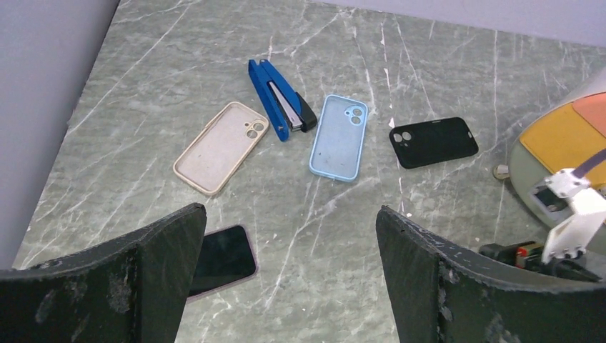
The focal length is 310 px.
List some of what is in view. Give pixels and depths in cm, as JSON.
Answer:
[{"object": "black phone case", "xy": [434, 141], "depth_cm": 52.5}, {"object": "beige phone case", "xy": [222, 146], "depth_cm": 46.5}, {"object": "light blue phone case", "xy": [339, 138], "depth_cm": 50.4}, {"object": "pink-rimmed phone", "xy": [222, 261], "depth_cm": 39.5}, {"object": "blue stapler", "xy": [281, 100], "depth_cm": 49.3}]

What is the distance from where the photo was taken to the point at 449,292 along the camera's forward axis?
0.074 meters

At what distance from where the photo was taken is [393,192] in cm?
48.1

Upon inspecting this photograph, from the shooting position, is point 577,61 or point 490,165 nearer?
point 490,165

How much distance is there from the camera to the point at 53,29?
0.437 meters

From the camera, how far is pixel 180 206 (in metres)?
0.424

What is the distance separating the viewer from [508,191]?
0.513 m

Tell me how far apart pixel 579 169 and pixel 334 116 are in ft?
1.085

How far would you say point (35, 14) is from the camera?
0.404m

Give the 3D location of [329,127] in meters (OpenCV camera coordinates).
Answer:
(0.044, -0.076, 0.509)

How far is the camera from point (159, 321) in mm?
103

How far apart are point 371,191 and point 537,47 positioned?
560 millimetres

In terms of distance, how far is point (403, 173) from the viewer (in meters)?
0.498

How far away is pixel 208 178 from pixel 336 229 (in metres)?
0.198

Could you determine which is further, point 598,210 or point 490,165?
point 490,165

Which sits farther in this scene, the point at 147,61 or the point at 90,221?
the point at 147,61

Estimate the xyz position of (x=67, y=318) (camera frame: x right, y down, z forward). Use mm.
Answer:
(-48, 30, 63)

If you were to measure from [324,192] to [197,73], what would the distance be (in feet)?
0.960
